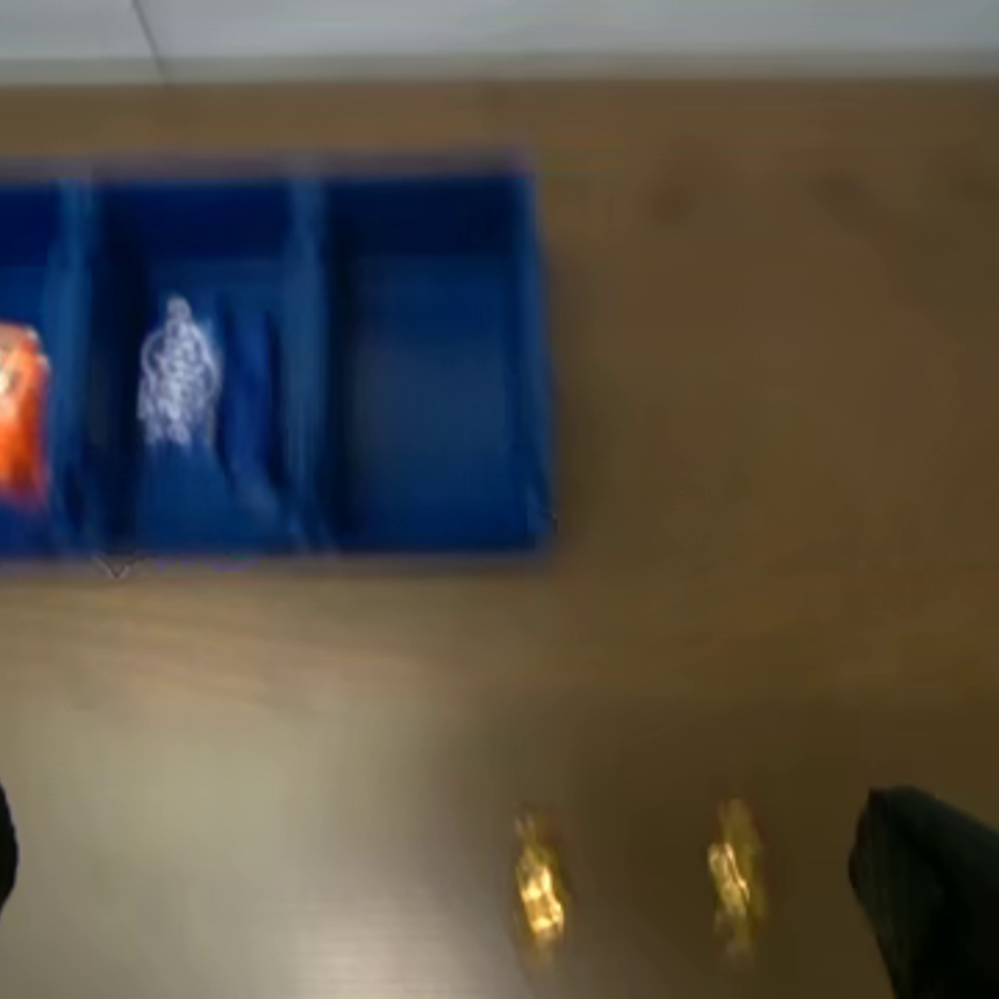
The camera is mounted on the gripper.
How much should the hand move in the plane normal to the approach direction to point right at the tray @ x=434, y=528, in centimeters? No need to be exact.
left by 1 / down by 14

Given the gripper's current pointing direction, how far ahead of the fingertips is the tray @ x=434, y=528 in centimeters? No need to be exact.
30

